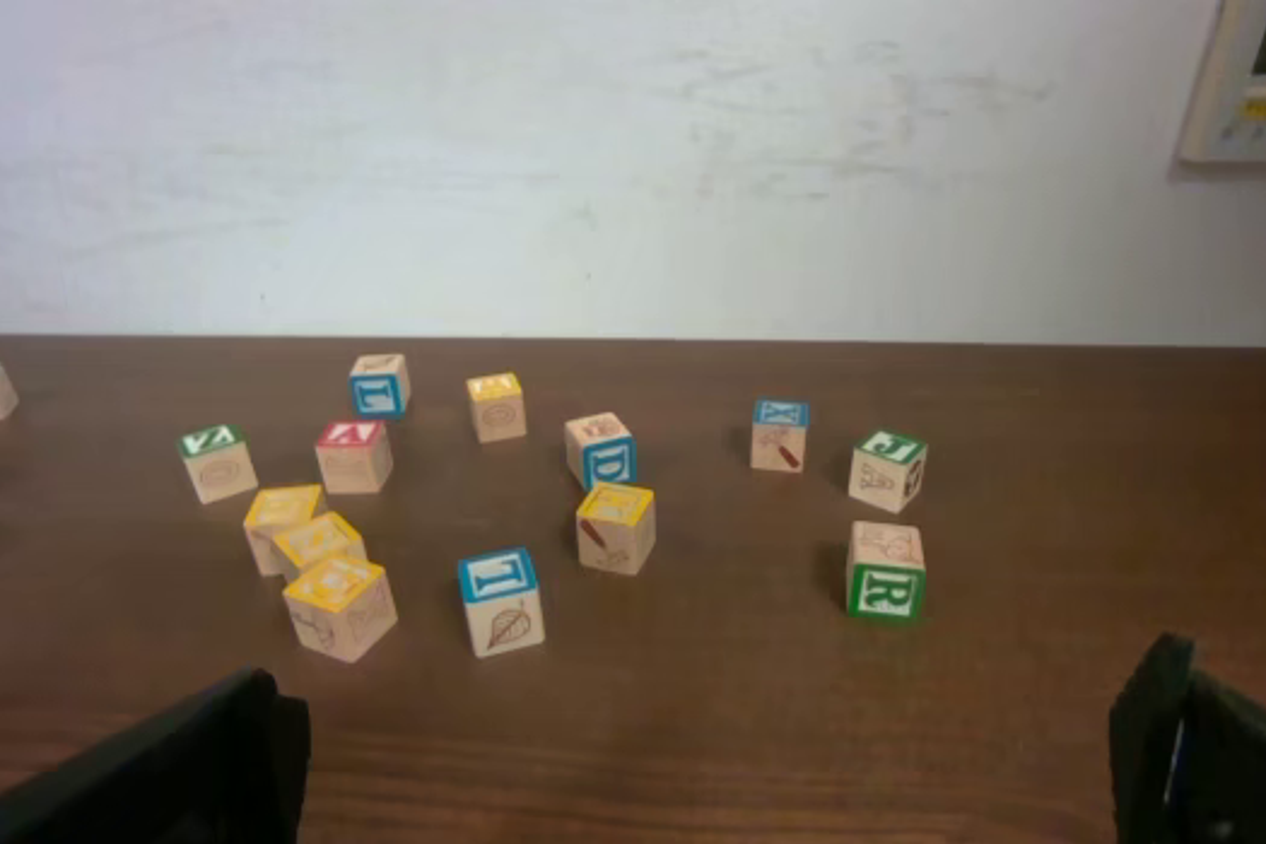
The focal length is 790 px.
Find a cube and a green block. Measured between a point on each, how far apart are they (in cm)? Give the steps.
Cube: pixel (613, 517), depth ≈ 36.5 cm
Green block: pixel (886, 592), depth ≈ 34.0 cm
Difference in the image plane ≈ 12.4 cm
Depth difference = 36.5 - 34.0 = 2.5 cm
Total distance = sqrt(difference in the image plane^2 + depth difference^2) = sqrt(12.4^2 + 2.5^2) = 12.6 cm
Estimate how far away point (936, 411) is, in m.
0.52
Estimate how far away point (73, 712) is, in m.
0.31
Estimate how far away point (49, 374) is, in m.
0.58
